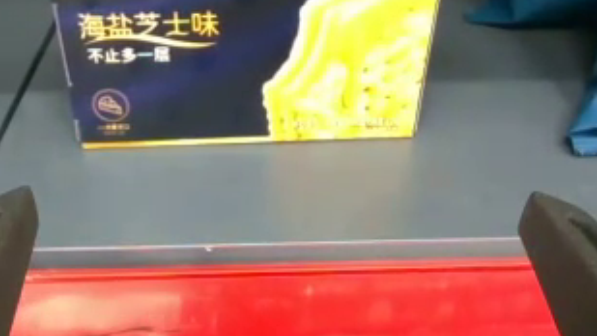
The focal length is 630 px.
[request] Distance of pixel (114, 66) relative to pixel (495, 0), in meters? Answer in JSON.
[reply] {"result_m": 0.300}
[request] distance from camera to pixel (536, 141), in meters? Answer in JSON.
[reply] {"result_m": 0.336}
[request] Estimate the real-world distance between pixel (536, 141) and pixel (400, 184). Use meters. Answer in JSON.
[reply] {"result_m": 0.083}
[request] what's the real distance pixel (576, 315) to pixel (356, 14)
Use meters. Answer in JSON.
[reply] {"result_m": 0.226}
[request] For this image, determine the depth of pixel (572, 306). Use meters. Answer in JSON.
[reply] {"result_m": 0.110}
